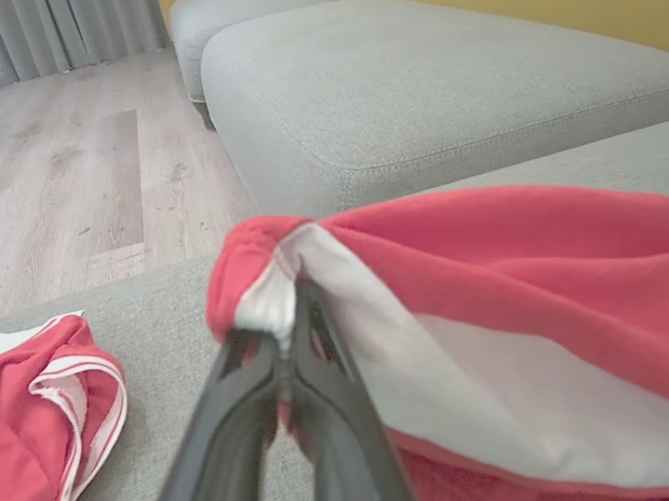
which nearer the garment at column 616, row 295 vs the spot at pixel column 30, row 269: The garment at column 616, row 295
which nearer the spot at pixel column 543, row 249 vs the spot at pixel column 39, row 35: The spot at pixel column 543, row 249
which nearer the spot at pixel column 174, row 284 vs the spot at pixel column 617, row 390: The spot at pixel column 617, row 390
